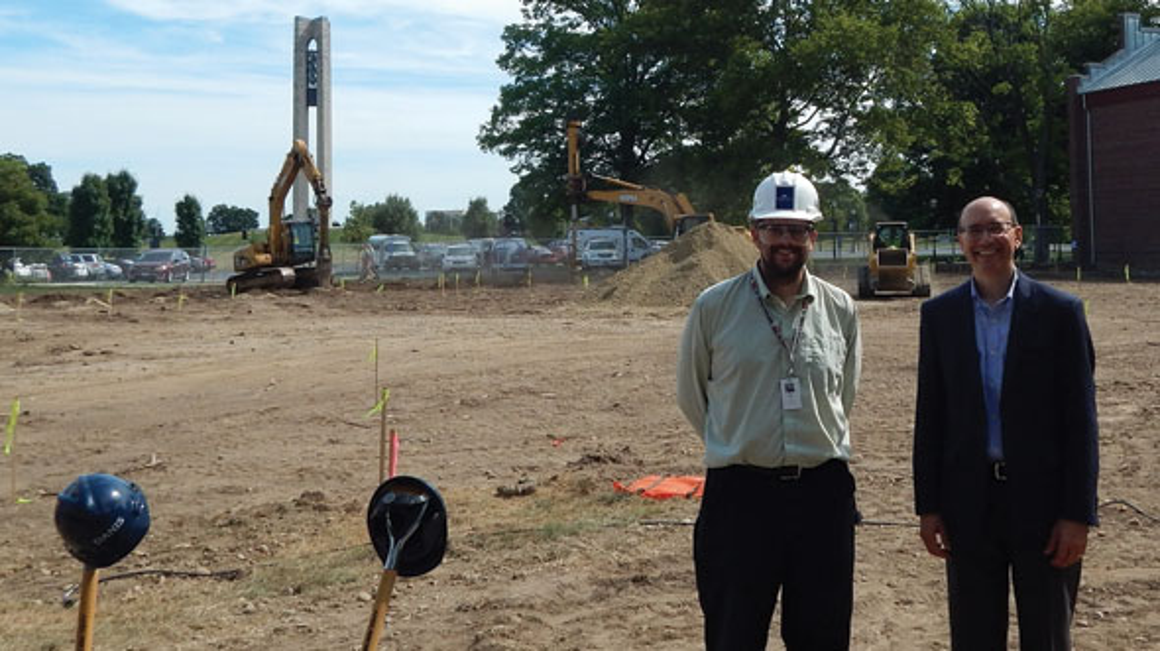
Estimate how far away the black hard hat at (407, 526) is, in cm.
341.4
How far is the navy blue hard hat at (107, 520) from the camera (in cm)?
296.5
